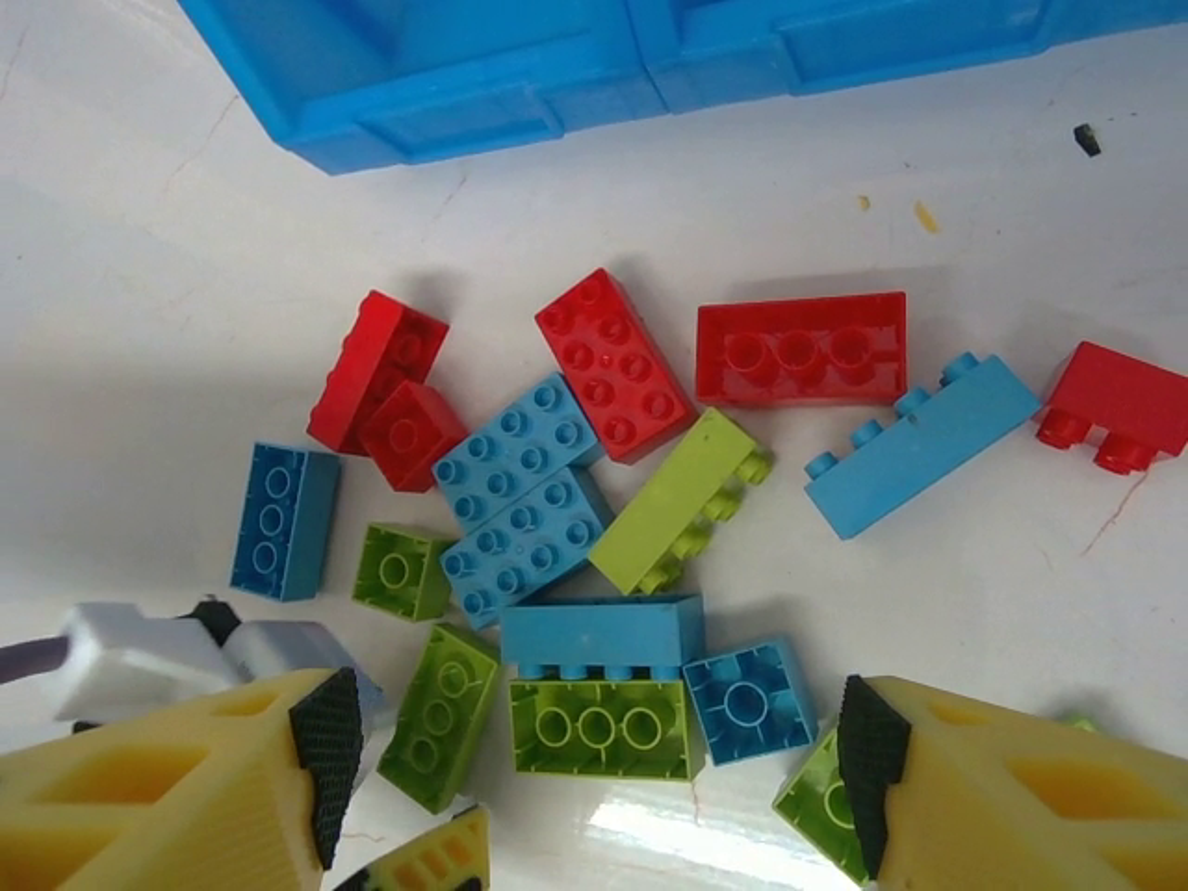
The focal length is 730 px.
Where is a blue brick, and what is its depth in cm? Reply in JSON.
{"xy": [979, 403], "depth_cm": 19.8}
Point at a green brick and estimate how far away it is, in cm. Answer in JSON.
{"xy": [661, 529], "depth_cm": 22.9}
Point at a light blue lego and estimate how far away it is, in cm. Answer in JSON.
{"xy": [752, 704], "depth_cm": 22.4}
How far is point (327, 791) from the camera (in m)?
0.084
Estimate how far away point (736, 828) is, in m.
0.241
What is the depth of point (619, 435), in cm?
25.1
